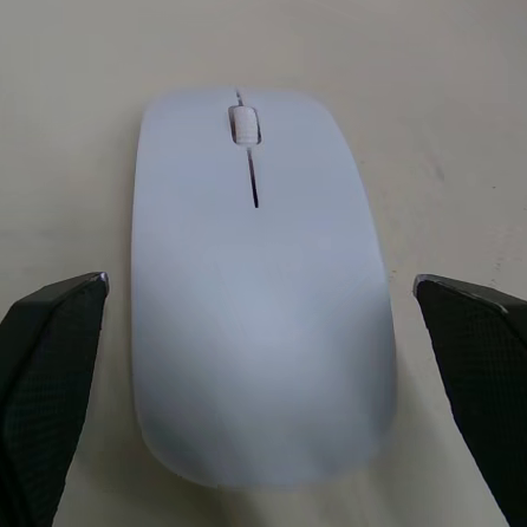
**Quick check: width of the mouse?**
About 5.5 centimetres.

